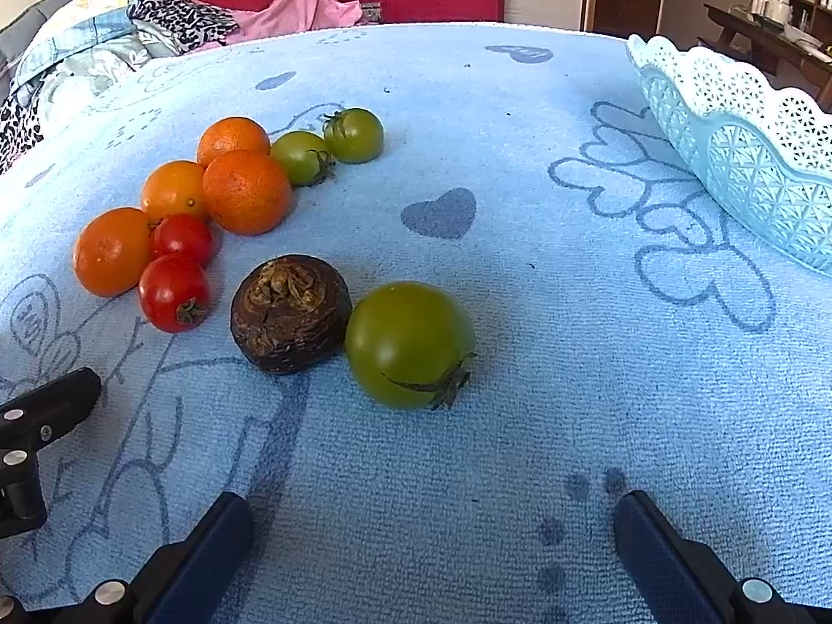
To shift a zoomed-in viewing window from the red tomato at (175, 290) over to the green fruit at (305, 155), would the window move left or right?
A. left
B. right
B
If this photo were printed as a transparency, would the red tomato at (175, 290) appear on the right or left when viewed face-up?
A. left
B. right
A
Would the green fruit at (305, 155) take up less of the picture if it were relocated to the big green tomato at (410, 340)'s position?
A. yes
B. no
B
